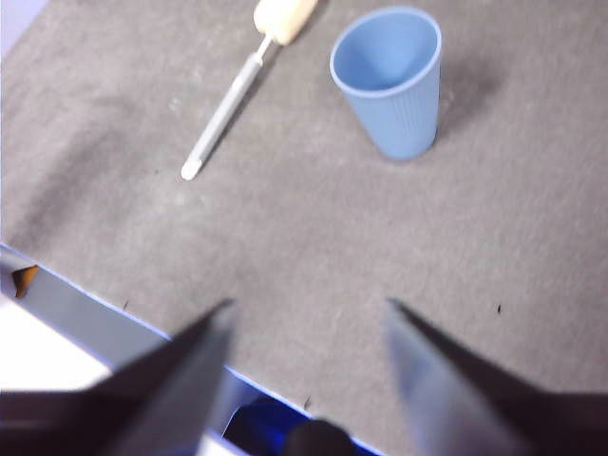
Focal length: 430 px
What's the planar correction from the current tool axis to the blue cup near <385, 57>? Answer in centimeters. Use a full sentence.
The sideways and vertical offset from the gripper's axis to the blue cup near <385, 57> is 6.2 centimeters right and 7.4 centimeters up.
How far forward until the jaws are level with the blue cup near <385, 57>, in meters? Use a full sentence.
The along-axis distance from the fingertips to the blue cup near <385, 57> works out to 0.269 meters.
